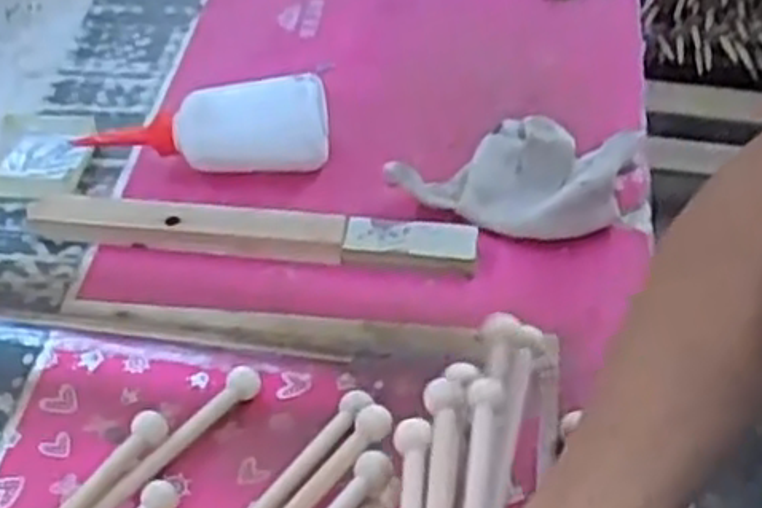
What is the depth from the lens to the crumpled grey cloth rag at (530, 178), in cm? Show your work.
Edges: (385, 165), (621, 185)
Actual size parallel to the image plane ≈ 15.1 cm
Apparent size = √((621 - 385)² + (185 - 165)²) = 237 px
Focal length ≈ 1020 px
Distance = focal length · actual size / apparent size = 1020 · 15.1 / 237 = 65.0 cm
